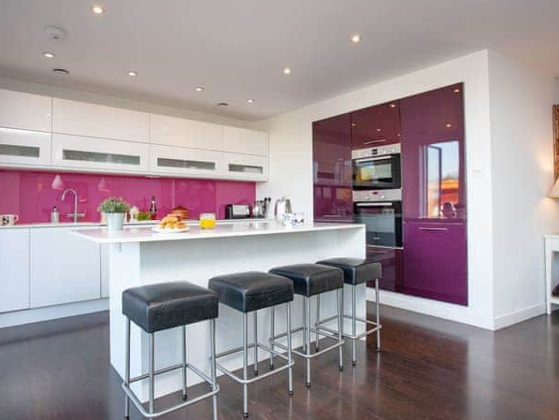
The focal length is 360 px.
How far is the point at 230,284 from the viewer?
1.91 metres

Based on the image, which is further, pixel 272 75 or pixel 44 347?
pixel 272 75

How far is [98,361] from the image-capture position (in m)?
2.49

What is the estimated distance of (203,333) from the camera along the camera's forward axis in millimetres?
2175

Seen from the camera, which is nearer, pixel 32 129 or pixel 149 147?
pixel 32 129

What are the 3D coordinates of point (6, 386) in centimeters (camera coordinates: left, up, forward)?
(161, -104, 214)

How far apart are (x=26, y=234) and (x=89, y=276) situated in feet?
2.22

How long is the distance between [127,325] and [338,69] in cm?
288

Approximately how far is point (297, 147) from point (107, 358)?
11.0 feet

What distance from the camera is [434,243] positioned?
3.41 metres

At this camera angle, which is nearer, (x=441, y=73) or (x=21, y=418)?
(x=21, y=418)

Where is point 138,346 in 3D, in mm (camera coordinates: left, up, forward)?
(766, -743, 1979)

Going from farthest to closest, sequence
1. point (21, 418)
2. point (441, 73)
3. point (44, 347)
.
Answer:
point (441, 73) → point (44, 347) → point (21, 418)

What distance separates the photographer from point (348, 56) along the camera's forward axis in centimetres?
317

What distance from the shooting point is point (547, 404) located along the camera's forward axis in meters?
1.90

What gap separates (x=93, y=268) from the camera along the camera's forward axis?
11.9ft

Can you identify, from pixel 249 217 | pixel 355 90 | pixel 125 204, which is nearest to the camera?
pixel 125 204

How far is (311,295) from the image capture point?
2171mm

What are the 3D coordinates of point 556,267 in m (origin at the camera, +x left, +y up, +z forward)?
(-2.80, -0.58, 3.65)

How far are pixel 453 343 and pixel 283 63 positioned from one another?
2746mm

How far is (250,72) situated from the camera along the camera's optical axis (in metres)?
3.52

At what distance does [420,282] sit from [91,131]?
369cm

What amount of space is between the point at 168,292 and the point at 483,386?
1.85 meters
